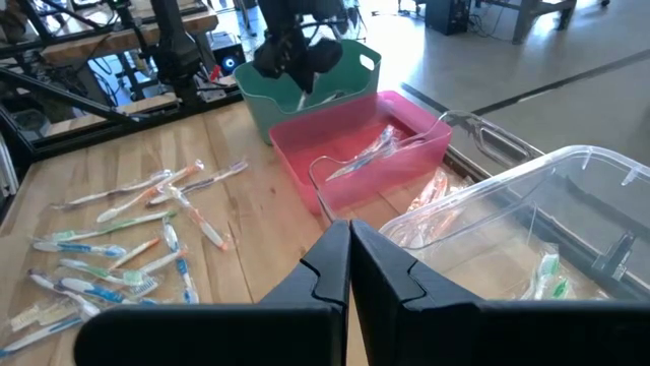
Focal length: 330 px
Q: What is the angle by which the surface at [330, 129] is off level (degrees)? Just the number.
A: 84
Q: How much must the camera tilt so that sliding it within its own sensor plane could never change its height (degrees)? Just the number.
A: 49
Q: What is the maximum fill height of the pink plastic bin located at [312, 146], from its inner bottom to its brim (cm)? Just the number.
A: 6.2
